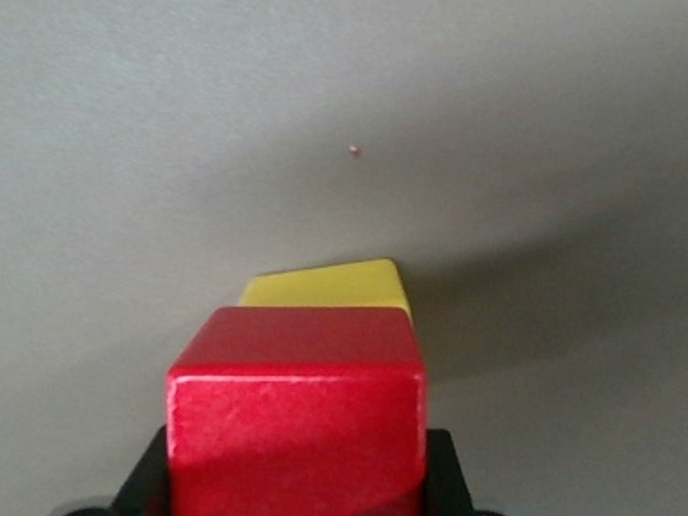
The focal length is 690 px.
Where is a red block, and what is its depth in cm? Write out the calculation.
Position in the image: (295, 405)
Edge pixels: (169, 455), (424, 455)
Apparent size = 424 - 169 = 255 px
Actual size ≈ 5.0 cm
Distance from the camera = focal length * actual size / apparent size = 690 * 5.0 / 255 = 13.5 cm
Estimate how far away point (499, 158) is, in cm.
23.4
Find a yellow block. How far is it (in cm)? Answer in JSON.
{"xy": [353, 284], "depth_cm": 21.7}
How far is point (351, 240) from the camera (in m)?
0.238
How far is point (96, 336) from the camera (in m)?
0.243
